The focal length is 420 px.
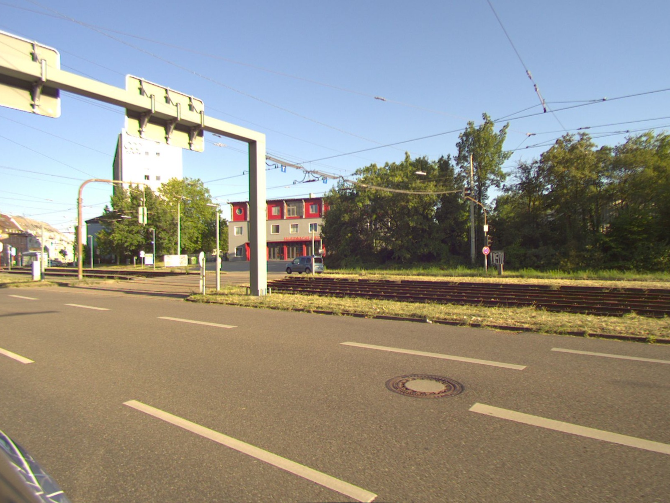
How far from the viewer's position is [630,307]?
11.1 m

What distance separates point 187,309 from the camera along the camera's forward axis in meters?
12.5

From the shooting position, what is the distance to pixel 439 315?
392 inches

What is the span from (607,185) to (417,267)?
18809 millimetres

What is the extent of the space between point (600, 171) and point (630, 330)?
3625 cm

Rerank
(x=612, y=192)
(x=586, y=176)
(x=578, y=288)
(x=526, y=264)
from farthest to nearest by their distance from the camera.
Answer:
(x=612, y=192), (x=526, y=264), (x=586, y=176), (x=578, y=288)

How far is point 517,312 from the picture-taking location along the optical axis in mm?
10084

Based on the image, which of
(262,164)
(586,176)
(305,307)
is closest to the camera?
(305,307)

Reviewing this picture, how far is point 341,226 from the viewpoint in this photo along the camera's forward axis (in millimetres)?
52468

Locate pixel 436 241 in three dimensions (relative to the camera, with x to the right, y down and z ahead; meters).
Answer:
(10.32, -0.98, 41.82)

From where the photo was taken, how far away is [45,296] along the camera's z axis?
18270mm

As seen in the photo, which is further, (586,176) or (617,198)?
(617,198)

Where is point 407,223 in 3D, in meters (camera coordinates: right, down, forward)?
(7.52, -2.79, 42.69)

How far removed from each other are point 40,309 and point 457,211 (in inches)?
1397

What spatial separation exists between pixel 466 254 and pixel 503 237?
417 centimetres

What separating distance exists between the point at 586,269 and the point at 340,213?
2553cm

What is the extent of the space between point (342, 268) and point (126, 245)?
50.2 m

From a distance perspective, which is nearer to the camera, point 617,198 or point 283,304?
point 283,304

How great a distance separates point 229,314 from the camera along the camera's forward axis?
11.6 m

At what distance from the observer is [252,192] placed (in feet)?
50.4

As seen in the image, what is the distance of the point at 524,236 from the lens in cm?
3735

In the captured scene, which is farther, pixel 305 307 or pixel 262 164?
pixel 262 164

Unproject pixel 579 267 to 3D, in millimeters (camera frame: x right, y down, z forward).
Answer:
(18928, 1221, 31510)
